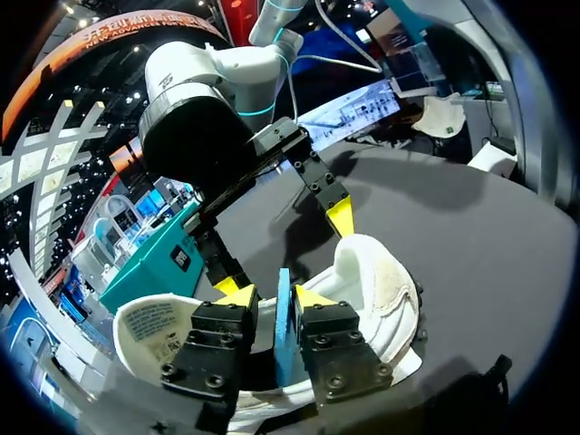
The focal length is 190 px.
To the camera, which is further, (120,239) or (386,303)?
(120,239)

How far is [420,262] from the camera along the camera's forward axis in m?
0.169

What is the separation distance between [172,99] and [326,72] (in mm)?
2787

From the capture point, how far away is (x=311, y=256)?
291 millimetres

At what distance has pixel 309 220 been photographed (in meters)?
0.385

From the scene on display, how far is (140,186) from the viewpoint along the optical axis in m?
5.001

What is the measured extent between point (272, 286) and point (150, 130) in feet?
0.842

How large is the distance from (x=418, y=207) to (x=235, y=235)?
1.532 feet

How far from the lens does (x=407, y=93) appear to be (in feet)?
10.103

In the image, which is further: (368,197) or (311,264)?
(368,197)

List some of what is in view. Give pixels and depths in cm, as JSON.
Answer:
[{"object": "blue-edged insole", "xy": [283, 317], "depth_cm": 9.3}]

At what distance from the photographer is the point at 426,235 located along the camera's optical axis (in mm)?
189

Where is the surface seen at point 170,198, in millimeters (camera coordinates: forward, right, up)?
(5512, -3693, 590)

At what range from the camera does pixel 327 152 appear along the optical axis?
2.483ft

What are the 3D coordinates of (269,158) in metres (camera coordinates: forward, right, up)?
(0.146, -0.011, 0.046)

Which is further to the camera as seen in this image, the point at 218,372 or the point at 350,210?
the point at 350,210

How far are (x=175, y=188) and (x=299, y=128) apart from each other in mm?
6658

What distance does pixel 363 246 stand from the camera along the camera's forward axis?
0.086 meters
